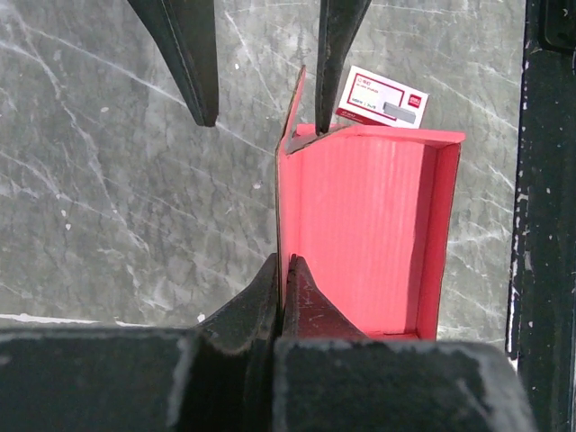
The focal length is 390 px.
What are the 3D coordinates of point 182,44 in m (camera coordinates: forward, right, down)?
(0.124, -0.033, -0.054)

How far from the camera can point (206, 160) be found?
31.0cm

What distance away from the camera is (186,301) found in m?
0.30

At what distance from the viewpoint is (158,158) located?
307 millimetres

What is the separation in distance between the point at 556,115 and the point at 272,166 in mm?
262

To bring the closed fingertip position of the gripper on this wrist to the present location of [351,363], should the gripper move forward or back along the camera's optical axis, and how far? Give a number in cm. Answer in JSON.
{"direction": "back", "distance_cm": 11.7}

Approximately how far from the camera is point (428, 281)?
0.711 ft

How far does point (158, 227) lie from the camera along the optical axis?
0.30 m

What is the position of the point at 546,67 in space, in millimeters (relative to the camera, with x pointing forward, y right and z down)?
(341, 236, -136)

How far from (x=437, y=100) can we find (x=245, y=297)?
0.30 meters

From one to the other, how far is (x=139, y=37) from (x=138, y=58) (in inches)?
0.70

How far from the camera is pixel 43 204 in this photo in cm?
29.8

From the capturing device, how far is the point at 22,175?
29.8 cm

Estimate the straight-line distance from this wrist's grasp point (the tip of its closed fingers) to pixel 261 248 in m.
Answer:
0.16

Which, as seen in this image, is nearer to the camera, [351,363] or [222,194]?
[351,363]

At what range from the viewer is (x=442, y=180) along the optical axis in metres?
0.20

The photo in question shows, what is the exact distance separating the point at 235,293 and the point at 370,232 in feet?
0.44

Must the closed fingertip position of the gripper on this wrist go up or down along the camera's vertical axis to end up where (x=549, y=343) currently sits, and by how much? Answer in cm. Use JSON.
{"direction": "down", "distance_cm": 9.2}

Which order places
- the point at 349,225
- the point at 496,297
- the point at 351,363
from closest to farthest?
1. the point at 351,363
2. the point at 349,225
3. the point at 496,297

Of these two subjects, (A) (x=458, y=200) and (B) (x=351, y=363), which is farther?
(A) (x=458, y=200)

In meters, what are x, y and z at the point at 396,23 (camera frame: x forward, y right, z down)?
(0.332, 0.095, -0.167)

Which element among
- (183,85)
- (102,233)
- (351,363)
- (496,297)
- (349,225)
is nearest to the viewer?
(351,363)

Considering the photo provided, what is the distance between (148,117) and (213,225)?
0.10 m

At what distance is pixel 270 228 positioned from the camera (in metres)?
0.31

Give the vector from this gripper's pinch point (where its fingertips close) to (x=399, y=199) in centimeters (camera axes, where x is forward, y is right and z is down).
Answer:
(6.1, 6.0, -2.7)

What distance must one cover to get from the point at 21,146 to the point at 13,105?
3.2 cm

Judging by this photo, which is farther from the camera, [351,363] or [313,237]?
[313,237]
